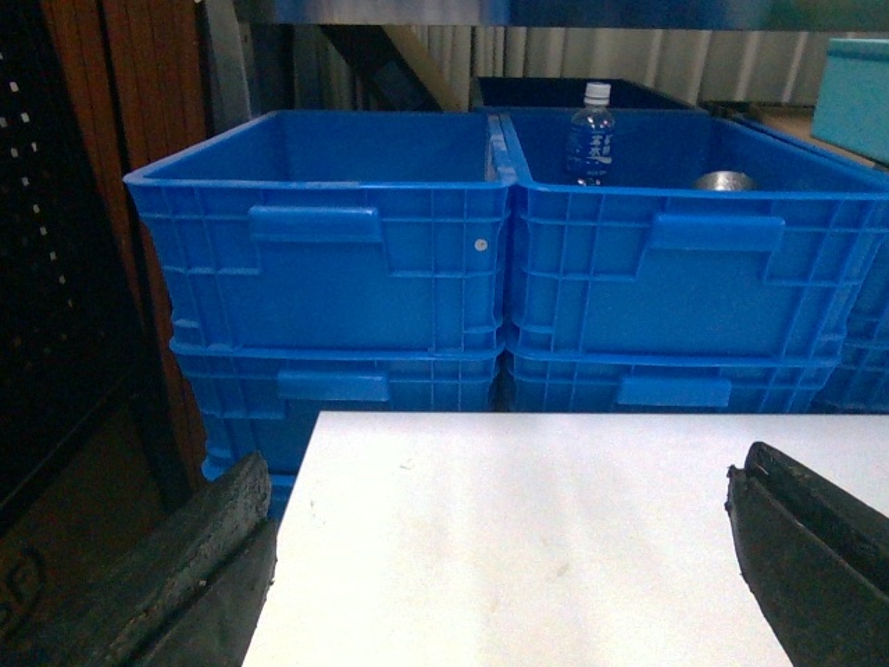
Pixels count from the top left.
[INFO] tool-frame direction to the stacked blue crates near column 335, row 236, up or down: Down.
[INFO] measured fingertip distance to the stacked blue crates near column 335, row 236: 37.1cm.
